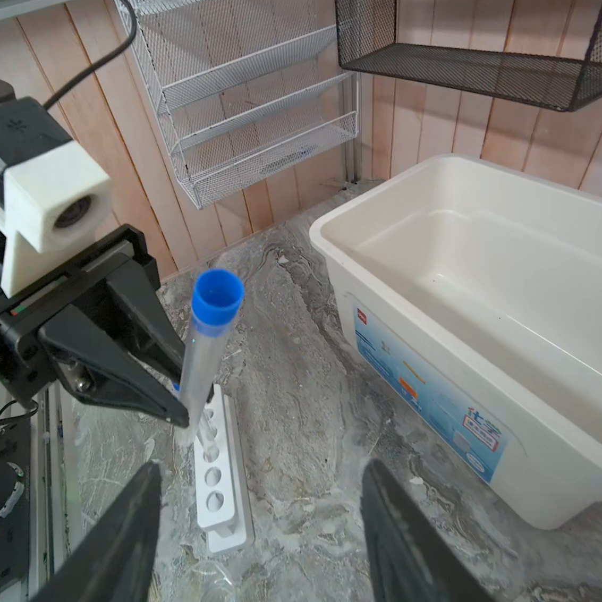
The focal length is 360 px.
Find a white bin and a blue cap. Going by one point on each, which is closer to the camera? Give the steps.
White bin: pixel (464, 406), depth ≈ 29.9 cm
Blue cap: pixel (216, 295), depth ≈ 11.5 cm
Compare the depths: 11.5 < 29.9
Closer: blue cap
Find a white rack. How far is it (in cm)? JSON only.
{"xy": [224, 505], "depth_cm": 33.4}
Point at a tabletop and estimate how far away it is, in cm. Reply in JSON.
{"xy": [305, 384], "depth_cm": 46.2}
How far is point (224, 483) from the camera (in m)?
0.348
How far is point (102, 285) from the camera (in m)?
0.193
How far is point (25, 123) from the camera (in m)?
0.134
